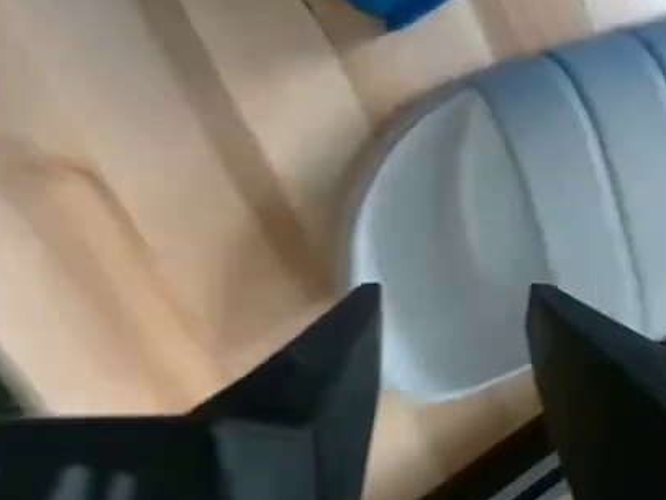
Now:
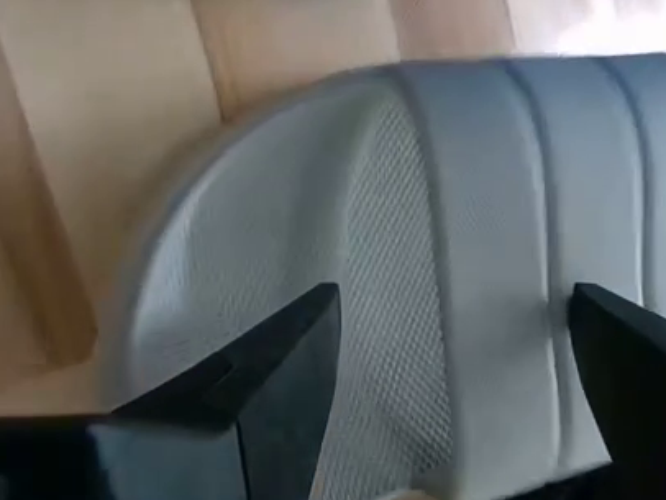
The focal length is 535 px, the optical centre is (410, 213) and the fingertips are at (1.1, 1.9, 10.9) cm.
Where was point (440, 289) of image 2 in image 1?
[539, 239]
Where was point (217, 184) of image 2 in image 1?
[382, 185]
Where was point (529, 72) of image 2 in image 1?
[573, 61]
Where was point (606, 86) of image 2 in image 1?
[638, 53]
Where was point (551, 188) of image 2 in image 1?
[604, 147]
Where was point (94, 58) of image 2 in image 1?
[292, 116]
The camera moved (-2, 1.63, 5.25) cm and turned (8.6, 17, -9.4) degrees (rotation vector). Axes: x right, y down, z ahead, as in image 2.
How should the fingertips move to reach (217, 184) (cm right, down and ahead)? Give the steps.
In image 1: (382, 185)
Lens distortion: small
Corrected for the turn = (382, 185) rotated by (-8.6, -17, 9.4) degrees = (214, 248)
Disparity in y = 248 - 184 = 64 px
Pixels from centre = 248 - 213 = 35 px
Depth = (focal length · move down - pixels from centre · move ahead) / disparity = (535 · 1.63 - 35 · 5.25) / 64 = (872.05 - 183.75) / 64 = 688.3 / 64 = 10.8 cm
Right of the camera = (x - centre x) · depth / focal length = (217 - 410) · 10.8 / 535 = -3.9 cm
Down from the camera = (y - centre y) · depth / focal length = (184 - 213) · 10.8 / 535 = -0.6 cm
Offset = (right, down, depth) - fingertips = (-3.9, -0.6, 10.8) - (1.1, 1.9, 10.9) = (-5.0, -2.5, -0.1) cm
Between the fingers? no
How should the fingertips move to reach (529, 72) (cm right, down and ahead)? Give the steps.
In image 1: (573, 61)
Lens distortion: small
Corrected for the turn = (573, 61) rotated by (-8.6, -17, 9.4) degrees = (422, 164)
Disparity in x = 422 - 529 = -107 px
Pixels from centre = 422 - 410 = 12 px
Depth = (focal length · move right - pixels from centre · move ahead) / disparity = (535 · (-2) - 12 · 5.25) / (-107) = (-1070 - 63) / (-107) = -1133 / (-107) = 10.6 cm
Right of the camera = (x - centre x) · depth / focal length = (529 - 410) · 10.6 / 535 = 2.4 cm
Down from the camera = (y - centre y) · depth / focal length = (72 - 213) · 10.6 / 535 = -2.8 cm
Offset = (right, down, depth) - fingertips = (2.4, -2.8, 10.6) - (1.1, 1.9, 10.9) = (1.3, -4.7, -0.3) cm
Between the fingers? no
